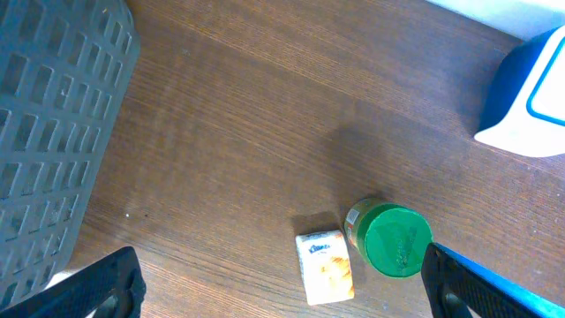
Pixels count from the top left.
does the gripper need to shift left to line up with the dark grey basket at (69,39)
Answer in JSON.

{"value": true}

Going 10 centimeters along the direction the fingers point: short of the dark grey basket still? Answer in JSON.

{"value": true}

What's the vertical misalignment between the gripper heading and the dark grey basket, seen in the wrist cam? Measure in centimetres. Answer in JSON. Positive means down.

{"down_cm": -5.9}

